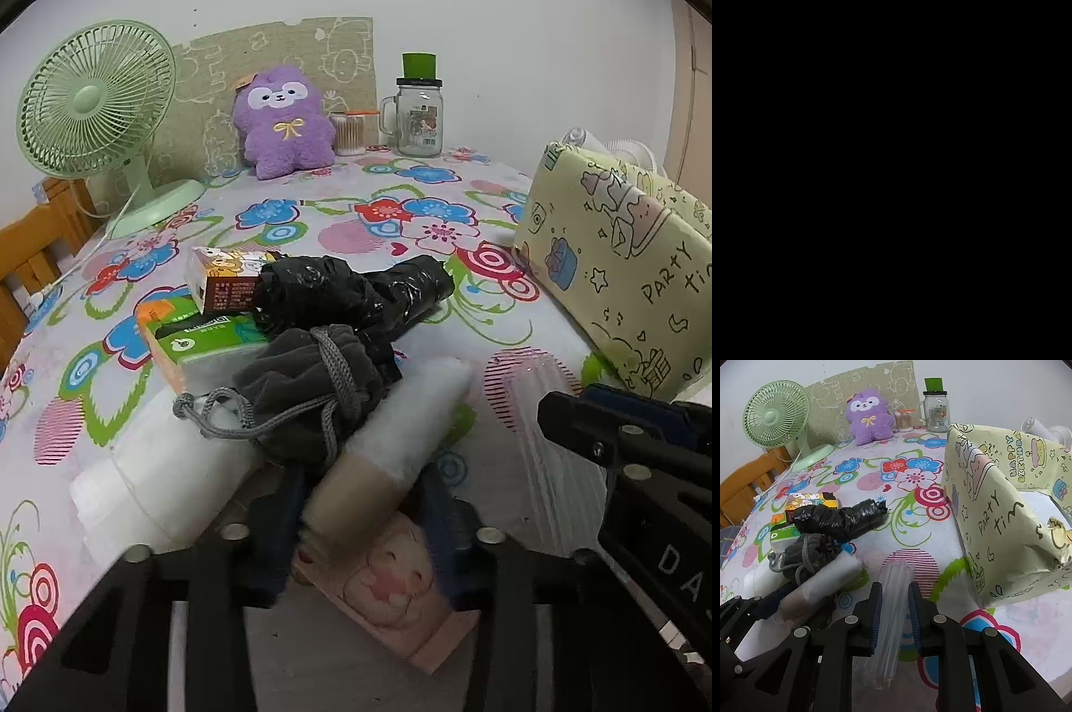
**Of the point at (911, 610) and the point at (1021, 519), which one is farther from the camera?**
The point at (911, 610)

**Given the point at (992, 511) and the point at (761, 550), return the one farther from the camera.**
The point at (761, 550)

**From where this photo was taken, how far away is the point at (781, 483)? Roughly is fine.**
411 millimetres

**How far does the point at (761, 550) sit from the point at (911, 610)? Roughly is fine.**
280 millimetres

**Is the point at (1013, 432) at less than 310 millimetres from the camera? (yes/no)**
Yes

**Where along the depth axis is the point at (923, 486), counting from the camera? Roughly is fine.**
243 millimetres

